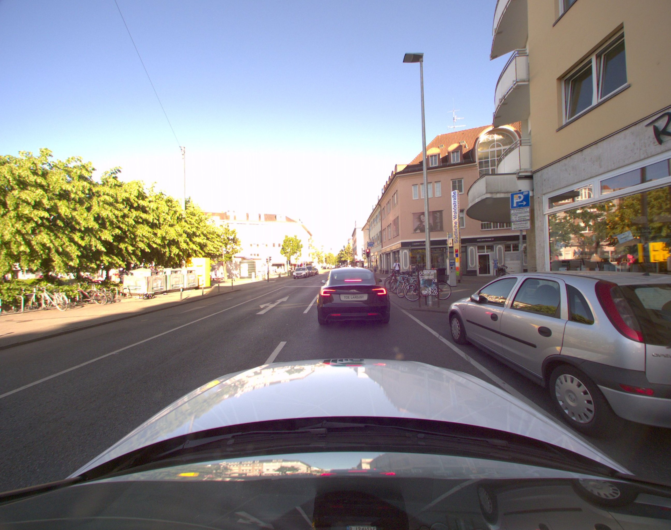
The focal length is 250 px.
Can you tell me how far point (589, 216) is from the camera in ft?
26.9

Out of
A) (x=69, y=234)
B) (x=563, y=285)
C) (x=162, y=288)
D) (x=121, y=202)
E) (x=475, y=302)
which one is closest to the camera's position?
(x=563, y=285)

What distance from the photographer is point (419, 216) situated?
26.7 m

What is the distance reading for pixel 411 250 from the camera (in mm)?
27215

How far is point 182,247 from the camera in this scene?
17256 millimetres

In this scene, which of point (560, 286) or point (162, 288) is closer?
point (560, 286)

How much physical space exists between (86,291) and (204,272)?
805cm

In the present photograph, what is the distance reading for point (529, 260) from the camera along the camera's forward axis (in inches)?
425

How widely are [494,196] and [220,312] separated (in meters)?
10.4

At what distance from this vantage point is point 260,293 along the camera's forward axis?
15.2 meters

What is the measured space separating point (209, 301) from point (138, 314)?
3708 mm

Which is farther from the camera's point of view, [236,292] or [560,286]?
[236,292]

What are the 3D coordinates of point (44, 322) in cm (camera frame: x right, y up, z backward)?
(-960, -189, -814)

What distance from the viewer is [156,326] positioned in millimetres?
7116

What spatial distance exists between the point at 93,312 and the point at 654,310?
14675 millimetres

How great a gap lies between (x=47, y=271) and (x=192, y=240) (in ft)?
27.3

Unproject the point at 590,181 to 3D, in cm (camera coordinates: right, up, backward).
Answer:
(666, 217, -668)

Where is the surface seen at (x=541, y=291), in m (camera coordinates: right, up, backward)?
(2.34, -0.31, -2.92)

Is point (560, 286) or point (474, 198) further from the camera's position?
point (474, 198)

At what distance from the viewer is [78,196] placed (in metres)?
11.2

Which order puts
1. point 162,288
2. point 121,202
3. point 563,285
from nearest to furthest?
point 563,285, point 121,202, point 162,288

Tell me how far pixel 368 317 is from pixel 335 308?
78cm

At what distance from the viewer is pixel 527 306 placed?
118 inches
